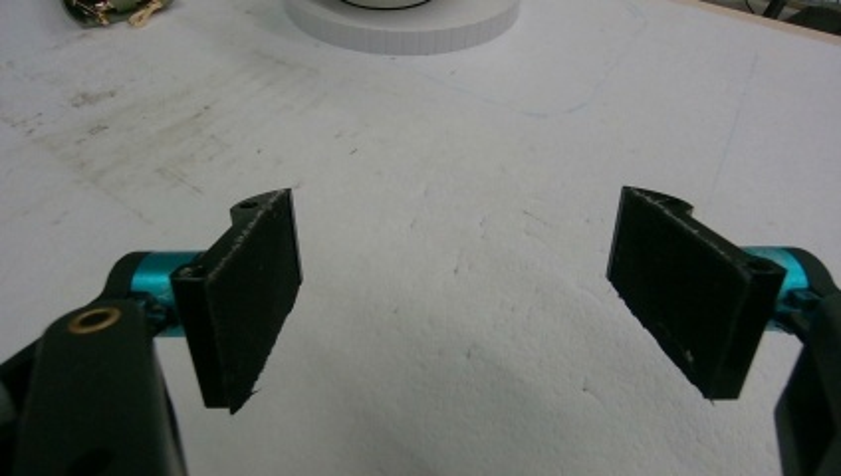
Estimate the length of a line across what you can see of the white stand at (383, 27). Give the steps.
Actual size ~ 13.2 cm
Opposite edges: (300, 27), (506, 27)
Size in the image = 506 - 300 = 206 px
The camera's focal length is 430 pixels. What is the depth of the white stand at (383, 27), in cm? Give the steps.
Depth = focal length * actual size / size in the image = 430 * 13.2 / 206 = 27.6 cm
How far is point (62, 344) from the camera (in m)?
0.061
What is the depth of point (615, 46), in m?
0.273
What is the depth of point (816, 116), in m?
0.229
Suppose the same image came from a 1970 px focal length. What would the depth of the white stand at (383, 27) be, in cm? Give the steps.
Depth = focal length * actual size / size in the image = 1970 * 13.2 / 206 = 126.2 cm
